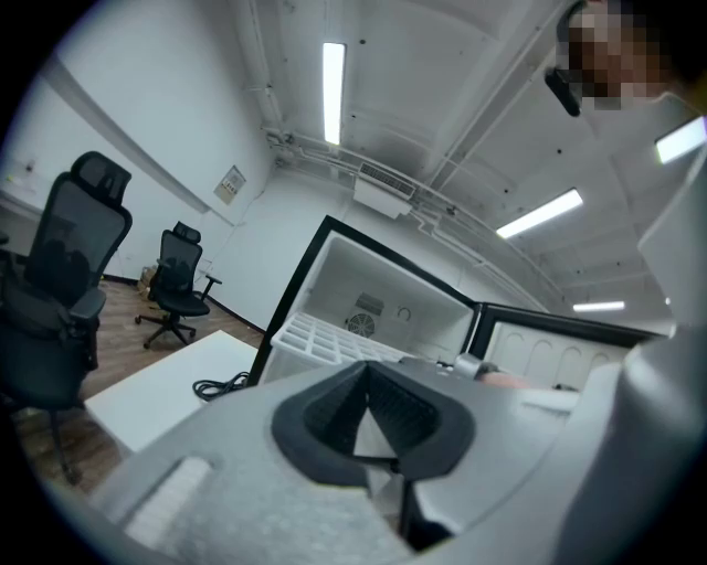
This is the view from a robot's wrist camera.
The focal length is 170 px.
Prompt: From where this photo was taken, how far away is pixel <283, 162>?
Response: 9.7 feet.

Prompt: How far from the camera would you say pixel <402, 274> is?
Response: 1.1 feet.

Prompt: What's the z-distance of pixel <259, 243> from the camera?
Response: 9.3 feet.

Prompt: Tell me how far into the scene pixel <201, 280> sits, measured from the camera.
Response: 8.1 feet.

